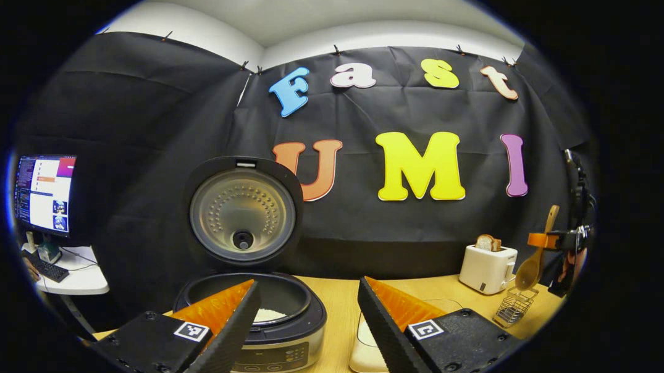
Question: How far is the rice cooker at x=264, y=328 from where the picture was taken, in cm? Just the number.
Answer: 15.2

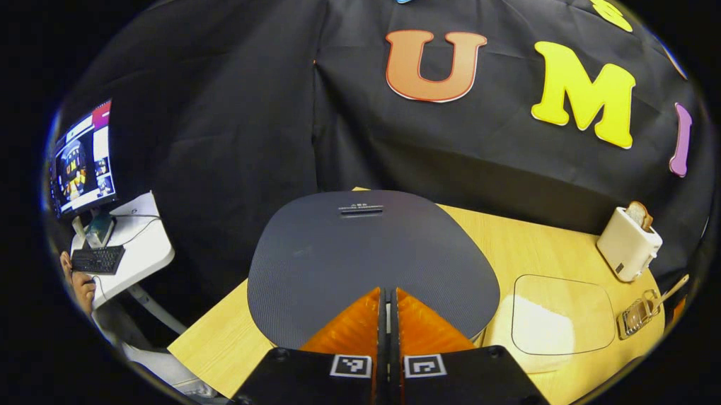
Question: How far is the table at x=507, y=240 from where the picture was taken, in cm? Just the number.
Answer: 47.1

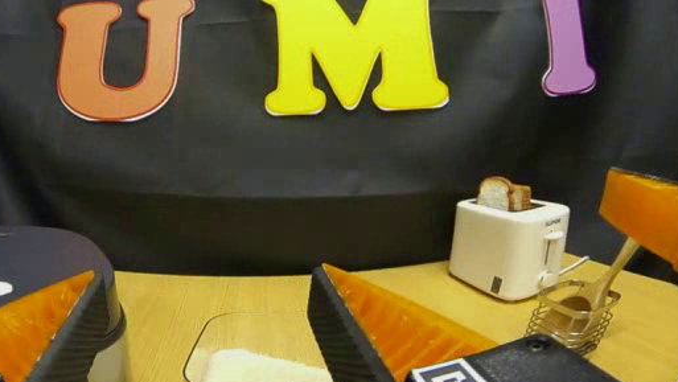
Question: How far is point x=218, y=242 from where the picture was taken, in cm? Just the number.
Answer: 75.6

